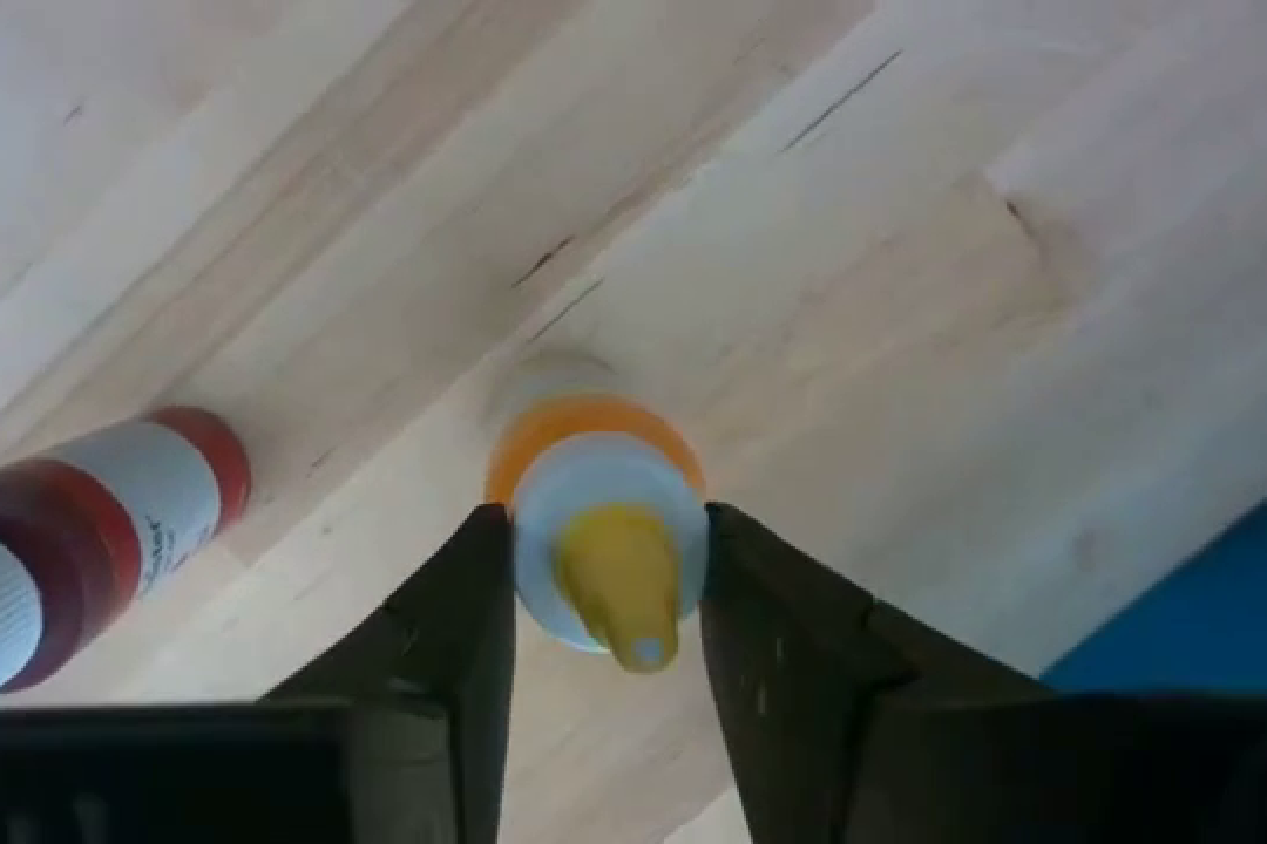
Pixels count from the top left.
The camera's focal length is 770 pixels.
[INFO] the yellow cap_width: 1.5 centimeters
